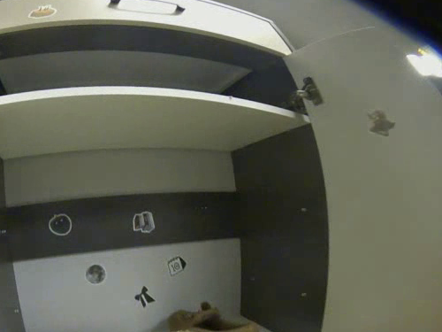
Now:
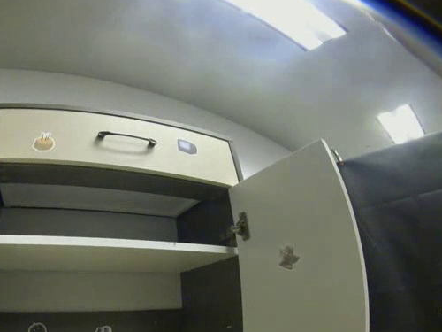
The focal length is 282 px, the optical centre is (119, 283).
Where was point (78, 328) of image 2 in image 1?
[110, 216]
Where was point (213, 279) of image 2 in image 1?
[276, 155]
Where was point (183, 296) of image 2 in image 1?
[237, 178]
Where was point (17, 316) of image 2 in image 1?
[34, 209]
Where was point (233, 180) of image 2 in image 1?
[287, 50]
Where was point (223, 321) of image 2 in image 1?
[294, 206]
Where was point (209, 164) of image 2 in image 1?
[255, 32]
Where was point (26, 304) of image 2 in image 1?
[44, 194]
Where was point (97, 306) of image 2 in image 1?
[134, 191]
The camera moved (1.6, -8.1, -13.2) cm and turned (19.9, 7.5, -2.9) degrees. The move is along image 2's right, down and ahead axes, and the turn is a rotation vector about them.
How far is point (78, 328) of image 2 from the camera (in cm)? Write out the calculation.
Match in image 1: (110, 216)
Lens distortion: too large to triangulate
Estimated depth ≈ 70.2 cm
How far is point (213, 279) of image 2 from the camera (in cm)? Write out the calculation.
Match in image 1: (276, 155)
Lens distortion: too large to triangulate
Estimated depth ≈ 63.3 cm
